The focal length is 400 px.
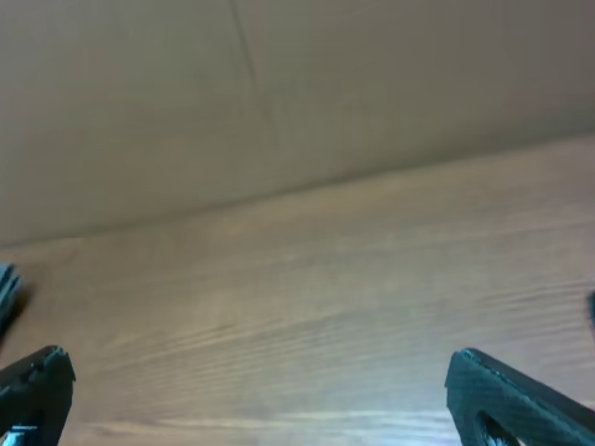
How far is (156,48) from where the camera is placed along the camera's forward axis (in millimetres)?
505

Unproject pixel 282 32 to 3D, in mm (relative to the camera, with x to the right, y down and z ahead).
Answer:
(-20, -238, 501)

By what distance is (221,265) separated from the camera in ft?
2.001

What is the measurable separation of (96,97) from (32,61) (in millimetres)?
89

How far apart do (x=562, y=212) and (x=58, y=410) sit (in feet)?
1.925

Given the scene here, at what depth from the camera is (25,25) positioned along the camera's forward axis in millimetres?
475

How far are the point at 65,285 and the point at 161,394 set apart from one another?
0.331 meters

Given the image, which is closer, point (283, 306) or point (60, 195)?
point (283, 306)

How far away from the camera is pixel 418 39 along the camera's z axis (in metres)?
0.518

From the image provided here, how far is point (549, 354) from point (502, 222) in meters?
0.185

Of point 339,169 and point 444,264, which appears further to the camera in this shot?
point 339,169

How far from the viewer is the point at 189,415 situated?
0.443m

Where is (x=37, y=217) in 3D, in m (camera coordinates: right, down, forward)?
(-0.507, -0.011, 0.737)

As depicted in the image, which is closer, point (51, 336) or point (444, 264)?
point (444, 264)

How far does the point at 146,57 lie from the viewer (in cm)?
51.3

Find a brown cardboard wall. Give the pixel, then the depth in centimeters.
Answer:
(239, 99), 56.6 centimeters

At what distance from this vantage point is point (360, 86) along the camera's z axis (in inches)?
22.11

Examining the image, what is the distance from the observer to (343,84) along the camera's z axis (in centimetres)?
55.8
